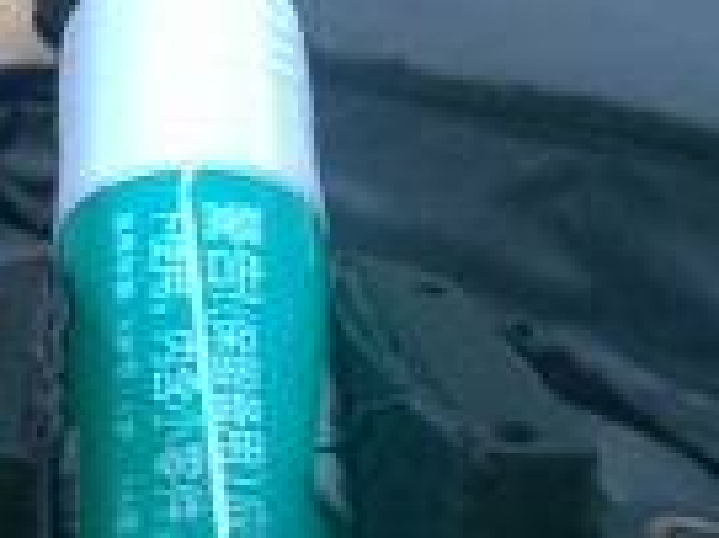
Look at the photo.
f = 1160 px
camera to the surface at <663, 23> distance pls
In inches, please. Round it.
9

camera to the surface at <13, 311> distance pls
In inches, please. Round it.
3

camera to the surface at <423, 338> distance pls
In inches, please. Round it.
3

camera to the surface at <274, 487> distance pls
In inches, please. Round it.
3

